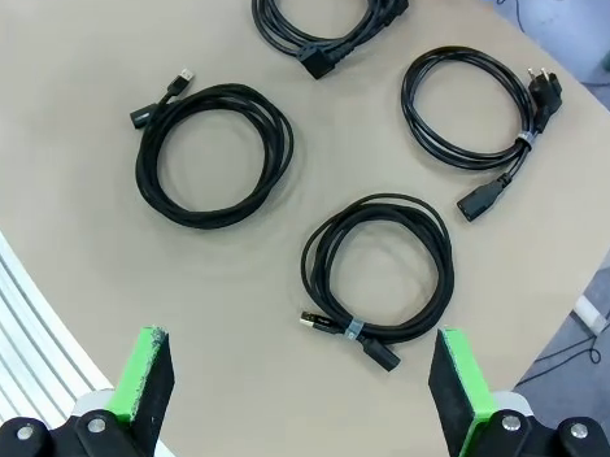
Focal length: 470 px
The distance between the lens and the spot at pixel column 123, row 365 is 402 millimeters.
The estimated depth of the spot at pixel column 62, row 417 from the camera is 521 millimeters.
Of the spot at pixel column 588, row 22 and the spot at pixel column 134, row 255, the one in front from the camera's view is the spot at pixel column 134, row 255.
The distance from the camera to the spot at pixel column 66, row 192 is 442 millimeters.
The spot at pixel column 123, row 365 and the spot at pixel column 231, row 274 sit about 135 millimeters from each other.
